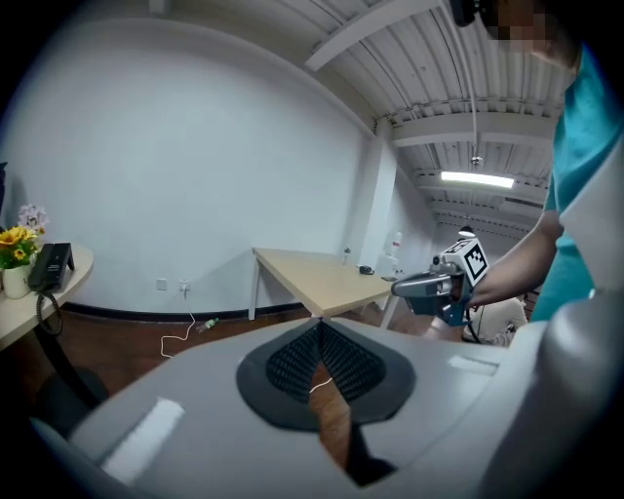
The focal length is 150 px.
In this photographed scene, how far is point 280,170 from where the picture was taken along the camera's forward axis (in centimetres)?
115.4

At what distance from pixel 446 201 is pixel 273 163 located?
16.229 ft

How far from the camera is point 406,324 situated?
1.763m

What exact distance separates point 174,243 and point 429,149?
3.466 metres

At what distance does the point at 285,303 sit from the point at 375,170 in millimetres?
1948

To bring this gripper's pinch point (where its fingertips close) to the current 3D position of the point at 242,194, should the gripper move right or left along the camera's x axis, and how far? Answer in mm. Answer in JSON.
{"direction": "left", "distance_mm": 545}

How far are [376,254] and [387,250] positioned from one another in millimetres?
235

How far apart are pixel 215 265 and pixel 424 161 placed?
3570 millimetres

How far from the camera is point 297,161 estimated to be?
1.221 m

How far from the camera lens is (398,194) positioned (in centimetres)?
243.2

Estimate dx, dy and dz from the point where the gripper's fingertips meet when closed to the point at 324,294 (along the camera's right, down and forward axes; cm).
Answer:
(4.2, 14.3, 50.5)

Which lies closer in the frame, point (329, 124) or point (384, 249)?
point (329, 124)

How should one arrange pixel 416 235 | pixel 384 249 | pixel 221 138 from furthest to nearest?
pixel 416 235
pixel 384 249
pixel 221 138

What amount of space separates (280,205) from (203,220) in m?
0.628

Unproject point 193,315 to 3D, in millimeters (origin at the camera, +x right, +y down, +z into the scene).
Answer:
(-997, 558, 985)

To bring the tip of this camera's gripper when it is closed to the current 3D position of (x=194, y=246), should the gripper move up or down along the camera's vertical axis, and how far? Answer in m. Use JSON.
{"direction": "up", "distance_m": 0.075}

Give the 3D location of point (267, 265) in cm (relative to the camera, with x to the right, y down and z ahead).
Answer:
(-29.0, 10.8, 93.2)

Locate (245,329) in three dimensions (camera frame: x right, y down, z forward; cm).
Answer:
(-58.6, 70.7, 113.3)

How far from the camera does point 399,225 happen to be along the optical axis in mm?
2718

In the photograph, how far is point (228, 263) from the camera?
1100 millimetres

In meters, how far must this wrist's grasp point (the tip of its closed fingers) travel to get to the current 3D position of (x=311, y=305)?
0.469

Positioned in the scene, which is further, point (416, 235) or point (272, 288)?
point (416, 235)

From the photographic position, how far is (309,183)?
135.8 cm

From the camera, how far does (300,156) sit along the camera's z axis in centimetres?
122.3

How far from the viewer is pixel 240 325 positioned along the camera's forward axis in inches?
46.02

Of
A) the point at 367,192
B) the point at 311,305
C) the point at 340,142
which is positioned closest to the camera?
the point at 311,305

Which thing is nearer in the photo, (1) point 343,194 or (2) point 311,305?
(2) point 311,305
